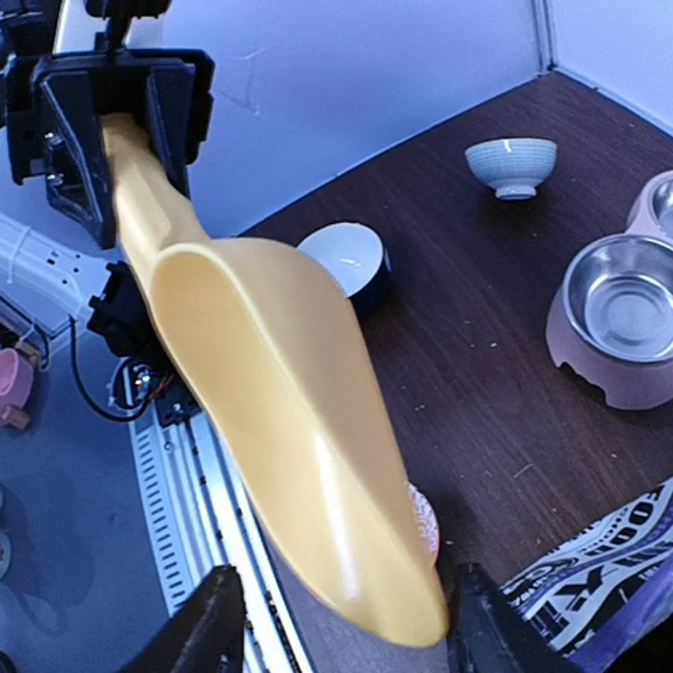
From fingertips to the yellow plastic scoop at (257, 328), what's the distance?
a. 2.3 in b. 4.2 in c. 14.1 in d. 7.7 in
a
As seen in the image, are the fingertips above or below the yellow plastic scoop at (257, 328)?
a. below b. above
a
